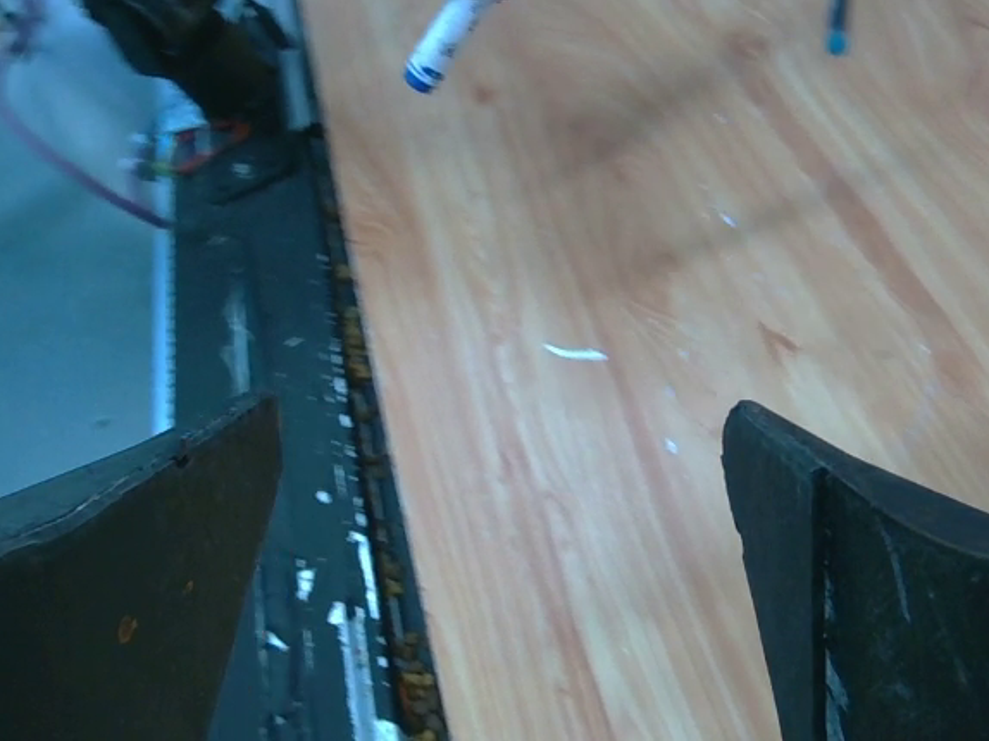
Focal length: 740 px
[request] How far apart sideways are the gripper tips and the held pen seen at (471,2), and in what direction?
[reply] left by 0.7 in
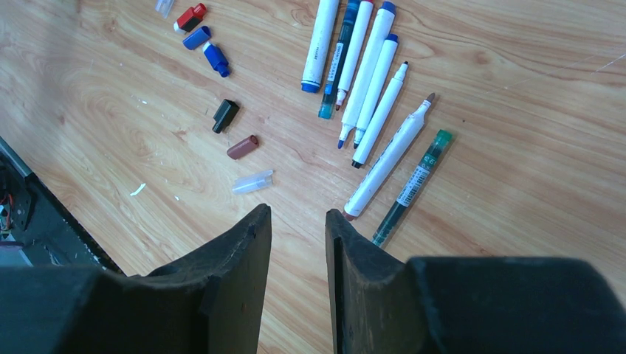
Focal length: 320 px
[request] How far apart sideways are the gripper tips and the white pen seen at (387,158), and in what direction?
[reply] right by 2.4 in
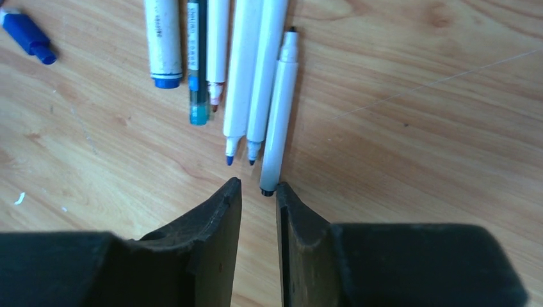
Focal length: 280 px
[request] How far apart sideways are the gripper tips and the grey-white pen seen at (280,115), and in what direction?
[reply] right by 0.4 in
